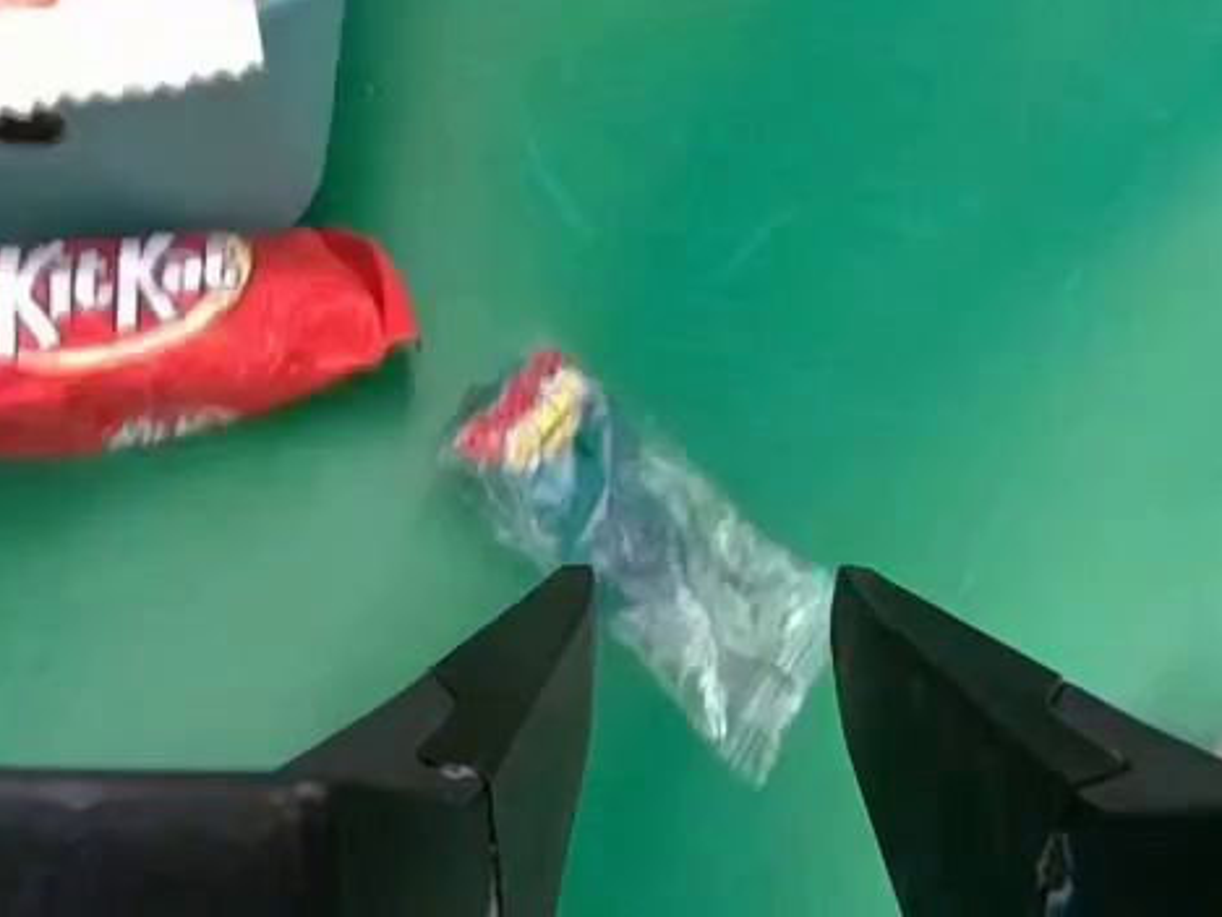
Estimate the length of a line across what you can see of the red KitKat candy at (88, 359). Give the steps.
Actual span ≈ 3.1 cm
Edge pixels: (75, 238), (98, 451)
Span in pixels = √((98 - 75)² + (451 - 238)²) = 214 px
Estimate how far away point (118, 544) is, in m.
0.123
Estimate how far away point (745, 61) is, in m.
0.195
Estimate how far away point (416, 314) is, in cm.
14.9
